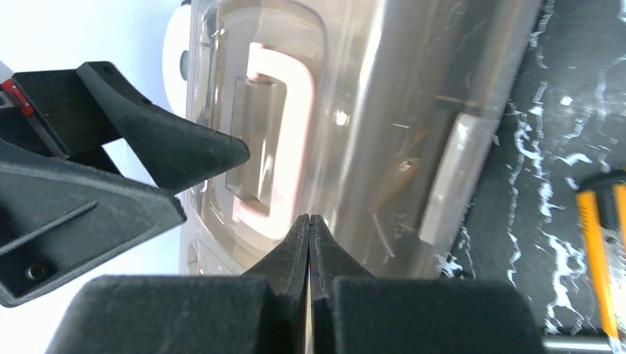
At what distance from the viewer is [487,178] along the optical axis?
12.14 inches

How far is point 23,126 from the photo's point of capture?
173mm

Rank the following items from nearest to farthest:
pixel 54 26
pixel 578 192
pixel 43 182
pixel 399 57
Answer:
pixel 43 182
pixel 399 57
pixel 578 192
pixel 54 26

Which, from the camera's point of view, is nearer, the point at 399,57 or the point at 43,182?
the point at 43,182

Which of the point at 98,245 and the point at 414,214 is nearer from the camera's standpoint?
the point at 98,245

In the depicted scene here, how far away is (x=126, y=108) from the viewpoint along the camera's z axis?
203 millimetres

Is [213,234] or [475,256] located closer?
[213,234]

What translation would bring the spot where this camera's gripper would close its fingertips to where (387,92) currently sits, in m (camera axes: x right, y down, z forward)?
(0.046, -0.063, 0.014)

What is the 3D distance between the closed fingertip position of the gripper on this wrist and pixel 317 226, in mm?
28

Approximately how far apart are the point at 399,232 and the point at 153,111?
0.614ft

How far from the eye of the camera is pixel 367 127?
162mm

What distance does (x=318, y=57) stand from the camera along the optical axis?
0.535 ft

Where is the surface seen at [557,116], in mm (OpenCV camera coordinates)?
(204, -54, 264)

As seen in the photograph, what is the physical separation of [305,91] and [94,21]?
2.149 feet

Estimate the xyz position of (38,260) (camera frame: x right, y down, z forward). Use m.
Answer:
(-0.123, 0.036, 0.141)

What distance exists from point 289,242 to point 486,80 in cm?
17.0

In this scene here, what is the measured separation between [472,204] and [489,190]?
22 millimetres

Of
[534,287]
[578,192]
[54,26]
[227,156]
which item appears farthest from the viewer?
[54,26]

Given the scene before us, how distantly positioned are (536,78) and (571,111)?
0.128ft

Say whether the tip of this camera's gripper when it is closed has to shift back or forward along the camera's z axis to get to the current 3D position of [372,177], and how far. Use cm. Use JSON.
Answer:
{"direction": "forward", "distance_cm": 3.3}

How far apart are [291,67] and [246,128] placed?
55 millimetres

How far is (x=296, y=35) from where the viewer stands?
0.172 m

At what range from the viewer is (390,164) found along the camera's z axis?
0.192 meters

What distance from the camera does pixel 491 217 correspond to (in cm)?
31.0

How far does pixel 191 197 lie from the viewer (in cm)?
26.5

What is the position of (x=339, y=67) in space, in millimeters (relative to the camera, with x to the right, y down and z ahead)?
(13, -55, 155)

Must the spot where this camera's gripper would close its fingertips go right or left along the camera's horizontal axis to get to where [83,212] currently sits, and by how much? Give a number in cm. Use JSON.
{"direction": "left", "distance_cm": 8.7}
